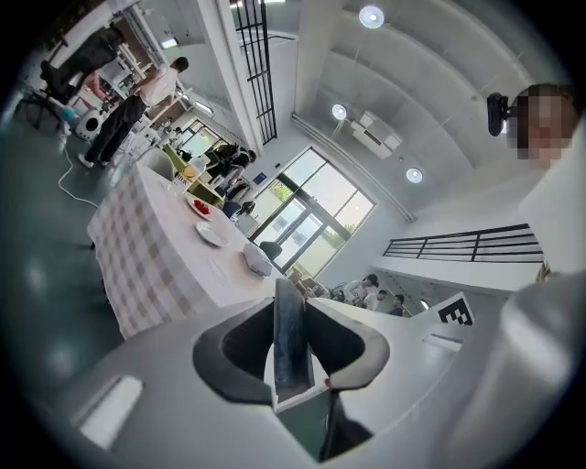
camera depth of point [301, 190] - 4.79 metres
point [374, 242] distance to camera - 4.46 metres
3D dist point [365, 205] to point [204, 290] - 5.45 metres
